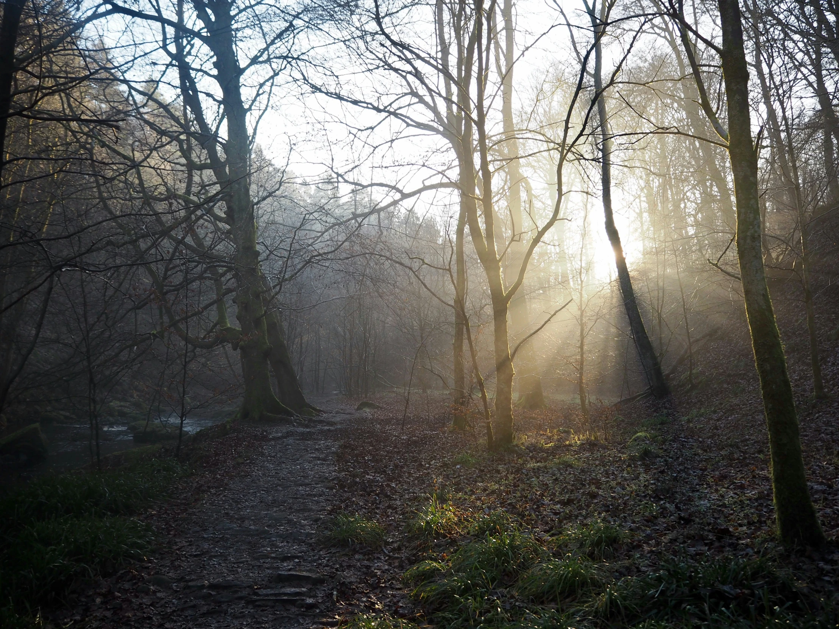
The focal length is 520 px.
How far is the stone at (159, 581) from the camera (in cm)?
462.1
